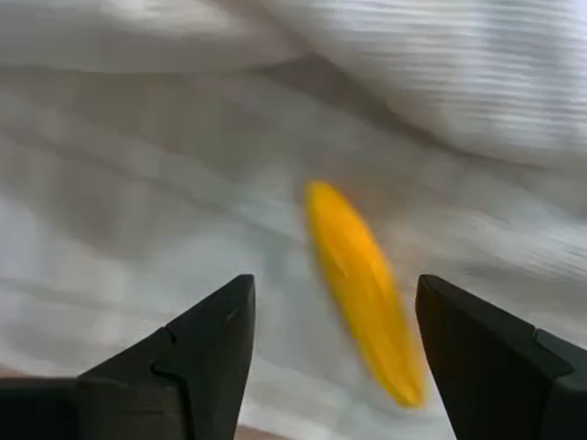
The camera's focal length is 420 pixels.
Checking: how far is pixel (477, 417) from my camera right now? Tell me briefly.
The camera is separated from pixel (477, 417) by 7.6 centimeters.
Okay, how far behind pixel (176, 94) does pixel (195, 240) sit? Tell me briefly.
Behind pixel (176, 94), at a greater camera distance, sits pixel (195, 240), by 2.0 centimeters.
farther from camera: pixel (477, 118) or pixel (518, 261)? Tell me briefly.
Depth comparison of pixel (477, 118) and pixel (518, 261): the farther is pixel (518, 261).
